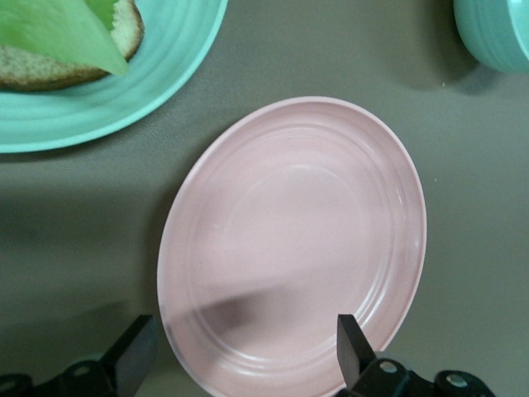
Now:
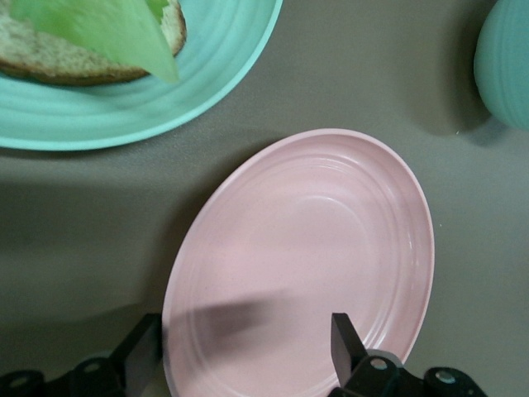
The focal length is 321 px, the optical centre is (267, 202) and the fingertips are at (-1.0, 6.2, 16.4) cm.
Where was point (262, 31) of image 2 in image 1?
[216, 12]
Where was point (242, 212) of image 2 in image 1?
[225, 189]
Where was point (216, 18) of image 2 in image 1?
[174, 6]
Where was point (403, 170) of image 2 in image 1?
[384, 132]
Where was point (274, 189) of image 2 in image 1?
[253, 164]
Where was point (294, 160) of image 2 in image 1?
[269, 132]
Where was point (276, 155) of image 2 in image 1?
[248, 130]
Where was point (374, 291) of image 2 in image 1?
[370, 255]
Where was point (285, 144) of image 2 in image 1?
[255, 118]
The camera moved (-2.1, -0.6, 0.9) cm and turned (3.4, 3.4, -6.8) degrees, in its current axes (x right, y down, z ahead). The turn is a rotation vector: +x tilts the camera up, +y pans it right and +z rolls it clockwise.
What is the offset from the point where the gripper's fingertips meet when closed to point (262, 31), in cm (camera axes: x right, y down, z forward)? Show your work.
In image 1: (216, 12)
Lens distortion: small
Corrected for the turn = (216, 12) rotated by (-3.4, -3.4, 6.8) degrees = (220, 30)
Disparity in x = 220 - 262 = -42 px
Pixels from centre = 220 - 267 = -47 px
Depth = (focal length × move right - pixels from centre × move ahead) / disparity = (321 × (-2.1) - (-47) × 0.9) / (-42) = (-674.1 - (-42.3)) / (-42) = -631.8 / (-42) = 15.0 cm
Right of the camera = (x - centre x) × depth / focal length = (262 - 267) × 15.0 / 321 = -0.2 cm
Down from the camera = (y - centre y) × depth / focal length = (31 - 202) × 15.0 / 321 = -8.0 cm
From the fingertips = (right, down, depth) - fingertips = (-0.2, -8.0, 15.0) - (-1.0, 6.2, 16.4) = (0.8, -14.2, -1.4) cm
Is that point where the fingertips would close? no
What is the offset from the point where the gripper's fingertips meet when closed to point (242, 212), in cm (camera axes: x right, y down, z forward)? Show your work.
In image 1: (225, 189)
Lens distortion: small
Corrected for the turn = (225, 189) rotated by (-3.4, -3.4, 6.8) degrees = (206, 202)
Disparity in x = 206 - 242 = -36 px
Pixels from centre = 206 - 267 = -61 px
Depth = (focal length × move right - pixels from centre × move ahead) / disparity = (321 × (-2.1) - (-61) × 0.9) / (-36) = (-674.1 - (-54.9)) / (-36) = -619.2 / (-36) = 17.2 cm
Right of the camera = (x - centre x) × depth / focal length = (242 - 267) × 17.2 / 321 = -1.3 cm
Down from the camera = (y - centre y) × depth / focal length = (212 - 202) × 17.2 / 321 = 0.5 cm
From the fingertips = (right, down, depth) - fingertips = (-1.3, 0.5, 17.2) - (-1.0, 6.2, 16.4) = (-0.3, -5.7, 0.8) cm
Is that point where the fingertips would close? no
